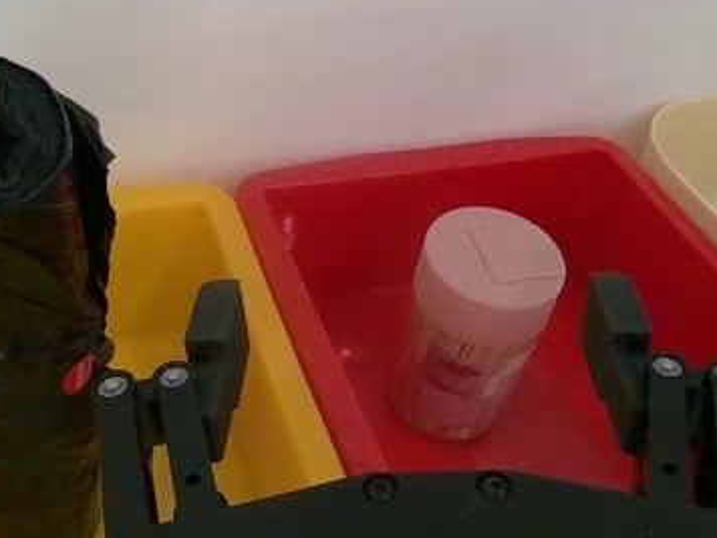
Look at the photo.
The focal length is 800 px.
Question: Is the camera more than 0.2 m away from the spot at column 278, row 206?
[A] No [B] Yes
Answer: [B]

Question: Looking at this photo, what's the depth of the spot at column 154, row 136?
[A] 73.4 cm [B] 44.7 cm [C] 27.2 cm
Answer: [C]

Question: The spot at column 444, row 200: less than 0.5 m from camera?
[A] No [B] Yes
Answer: [B]

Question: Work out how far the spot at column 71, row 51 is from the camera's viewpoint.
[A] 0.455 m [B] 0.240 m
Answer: [B]

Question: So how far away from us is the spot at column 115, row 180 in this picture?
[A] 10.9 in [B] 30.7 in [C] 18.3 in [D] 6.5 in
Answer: [A]

